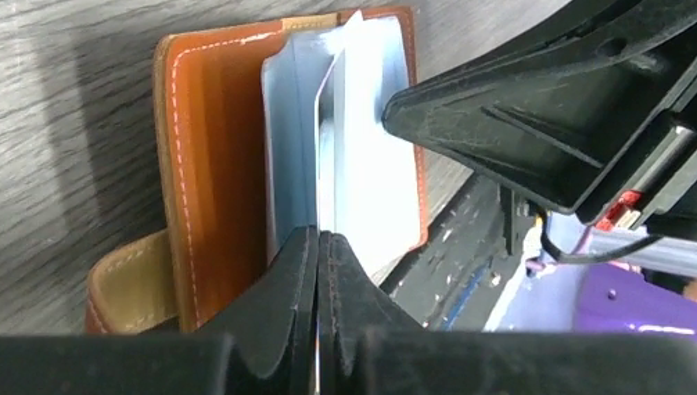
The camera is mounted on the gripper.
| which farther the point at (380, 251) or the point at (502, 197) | the point at (502, 197) |
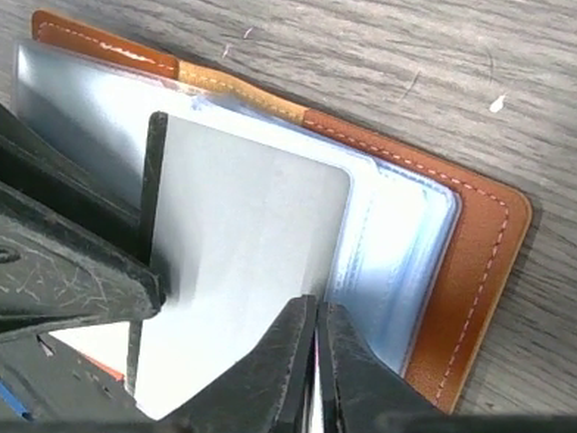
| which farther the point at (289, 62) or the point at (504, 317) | the point at (289, 62) |
